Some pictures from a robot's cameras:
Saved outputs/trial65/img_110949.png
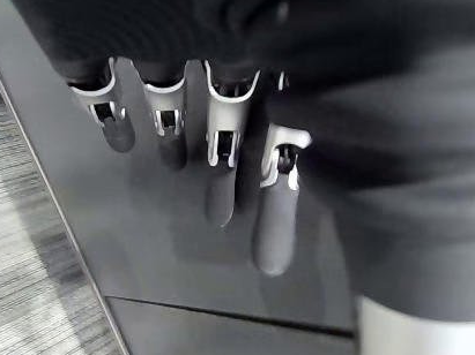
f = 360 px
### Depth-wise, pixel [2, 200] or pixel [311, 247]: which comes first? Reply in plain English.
Looking at pixel [2, 200] and pixel [311, 247], the camera sits closer to pixel [311, 247].

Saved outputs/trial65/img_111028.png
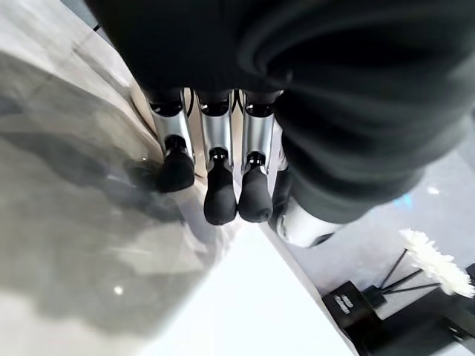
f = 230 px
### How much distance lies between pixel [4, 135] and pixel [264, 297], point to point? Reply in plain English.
The straight-line distance between pixel [4, 135] and pixel [264, 297] is 13.1 cm.

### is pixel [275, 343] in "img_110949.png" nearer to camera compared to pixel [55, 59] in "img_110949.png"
no

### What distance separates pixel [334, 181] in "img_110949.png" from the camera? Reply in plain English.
The distance from the camera to pixel [334, 181] in "img_110949.png" comes out to 6.7 cm.

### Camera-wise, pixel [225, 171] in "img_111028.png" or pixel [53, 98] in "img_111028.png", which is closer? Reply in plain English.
Of pixel [225, 171] in "img_111028.png" and pixel [53, 98] in "img_111028.png", nearest the camera position is pixel [53, 98] in "img_111028.png".

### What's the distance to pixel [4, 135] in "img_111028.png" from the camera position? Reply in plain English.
Relative to the camera, pixel [4, 135] in "img_111028.png" sits at a depth of 4.4 cm.

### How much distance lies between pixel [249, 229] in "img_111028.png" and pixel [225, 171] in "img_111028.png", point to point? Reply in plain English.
Pixel [225, 171] in "img_111028.png" lies at a distance from pixel [249, 229] in "img_111028.png" of about 5.3 cm.

